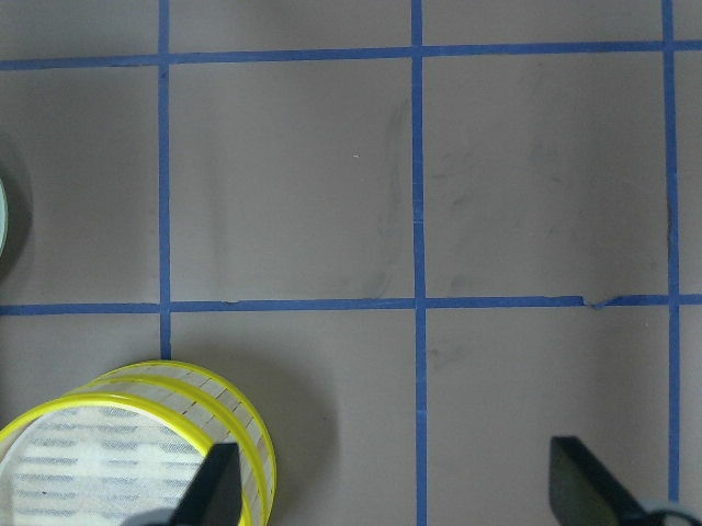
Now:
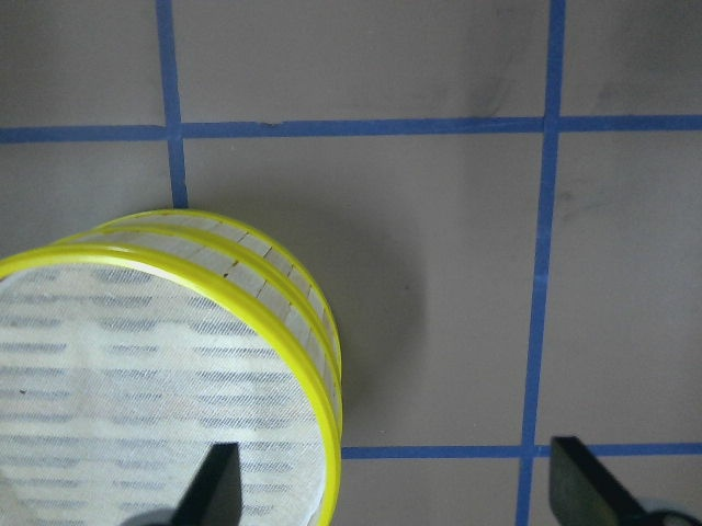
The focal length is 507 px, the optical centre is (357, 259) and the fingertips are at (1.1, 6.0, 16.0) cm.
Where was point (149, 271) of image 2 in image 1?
[135, 410]
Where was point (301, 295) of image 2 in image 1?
[240, 425]
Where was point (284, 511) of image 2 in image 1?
out of view
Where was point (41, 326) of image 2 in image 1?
[62, 445]
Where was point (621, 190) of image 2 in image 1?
[472, 348]
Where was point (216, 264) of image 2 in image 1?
[180, 405]
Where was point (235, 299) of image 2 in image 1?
[187, 430]
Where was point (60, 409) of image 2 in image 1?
[68, 506]
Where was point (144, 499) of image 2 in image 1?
out of view
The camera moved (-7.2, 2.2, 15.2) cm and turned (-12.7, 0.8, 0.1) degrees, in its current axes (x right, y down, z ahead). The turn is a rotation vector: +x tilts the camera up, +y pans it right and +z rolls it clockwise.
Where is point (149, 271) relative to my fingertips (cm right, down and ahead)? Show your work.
Match in image 1: (135, 410)
Lens distortion: small, but the point shifts too little to triangulate reliably
Depth: about 21.7 cm
Right of the camera = (x - centre x) * depth / focal length = (149 - 357) * 21.7 / 507 = -8.9 cm
Down from the camera = (y - centre y) * depth / focal length = (271 - 259) * 21.7 / 507 = 0.5 cm
From the fingertips = (right, down, depth) - fingertips = (-8.9, 0.5, 21.7) - (1.1, 6.0, 16.0) = (-10.0, -5.5, 5.7) cm
Between the fingers? no
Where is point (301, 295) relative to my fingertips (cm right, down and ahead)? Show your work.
Match in image 1: (240, 425)
Lens distortion: small
With the camera's turn undone = (240, 425) rotated by (12.7, -0.8, -0.1) degrees = (238, 308)
Parallax in x = 238 - 301 = -63 px
Pixels from centre = 238 - 357 = -119 px
Depth = (focal length * move right - pixels from centre * move ahead) / parallax = (507 * (-7.2) - (-119) * 15.2) / (-63) = (-3650.4 - (-1808.8)) / (-63) = -1841.6 / (-63) = 29.2 cm
Right of the camera = (x - centre x) * depth / focal length = (301 - 357) * 29.2 / 507 = -3.2 cm
Down from the camera = (y - centre y) * depth / focal length = (295 - 259) * 29.2 / 507 = 2.1 cm
From the fingertips = (right, down, depth) - fingertips = (-3.2, 2.1, 29.2) - (1.1, 6.0, 16.0) = (-4.3, -3.9, 13.2) cm
Between the fingers? no
